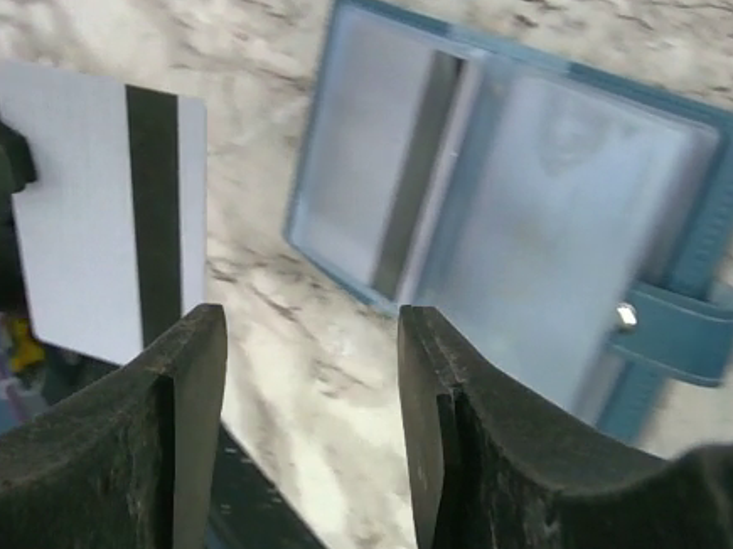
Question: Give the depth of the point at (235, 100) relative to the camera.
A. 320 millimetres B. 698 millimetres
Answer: A

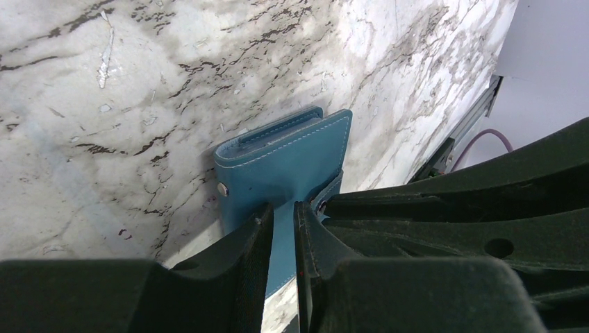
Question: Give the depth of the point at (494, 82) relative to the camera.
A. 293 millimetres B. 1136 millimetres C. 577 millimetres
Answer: C

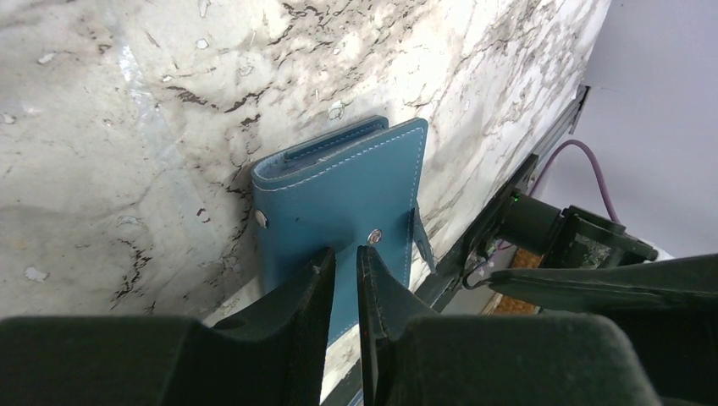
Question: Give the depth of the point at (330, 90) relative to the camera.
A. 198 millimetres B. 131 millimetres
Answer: B

